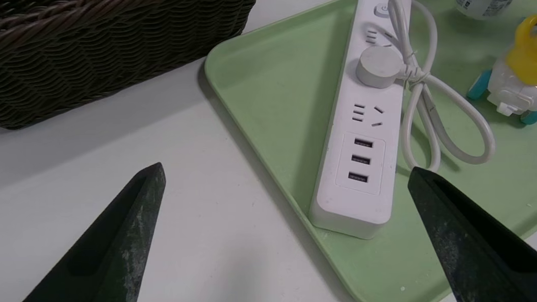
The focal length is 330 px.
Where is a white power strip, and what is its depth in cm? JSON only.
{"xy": [354, 189], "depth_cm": 21.0}
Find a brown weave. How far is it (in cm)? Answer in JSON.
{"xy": [34, 56], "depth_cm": 20.6}
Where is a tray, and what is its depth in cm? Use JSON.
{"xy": [273, 68], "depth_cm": 30.0}
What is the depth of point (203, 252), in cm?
22.5
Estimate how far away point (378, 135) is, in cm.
23.0
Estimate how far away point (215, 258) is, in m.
0.224
